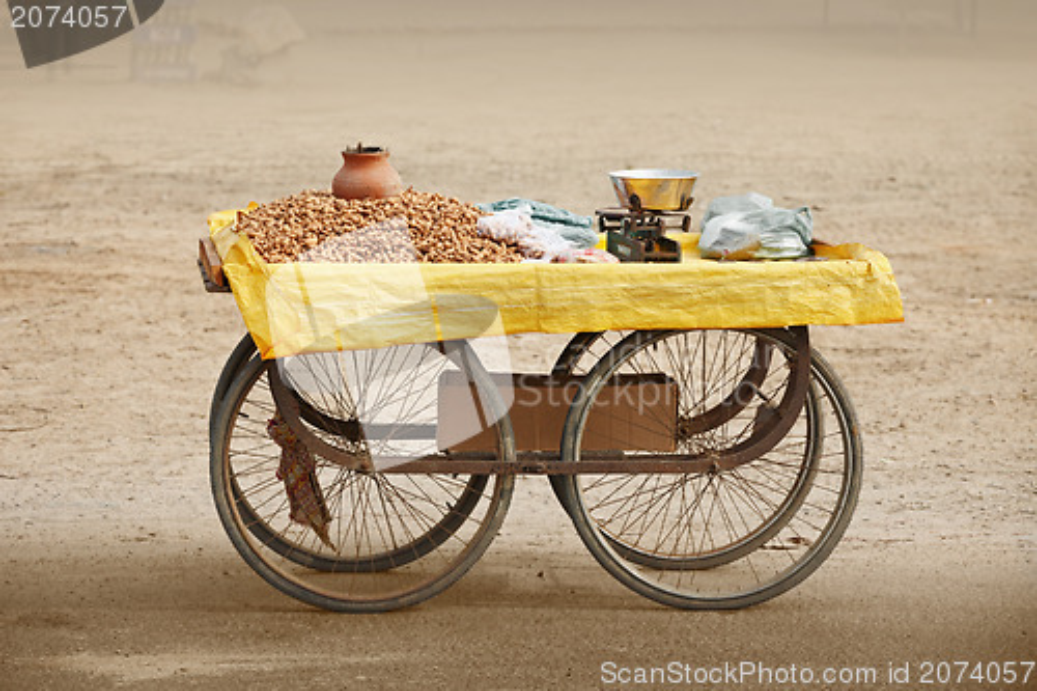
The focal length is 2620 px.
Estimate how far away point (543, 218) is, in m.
8.554
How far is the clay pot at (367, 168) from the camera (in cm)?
822.0
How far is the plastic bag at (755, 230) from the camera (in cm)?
799.8
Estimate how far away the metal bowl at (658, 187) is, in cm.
790.8
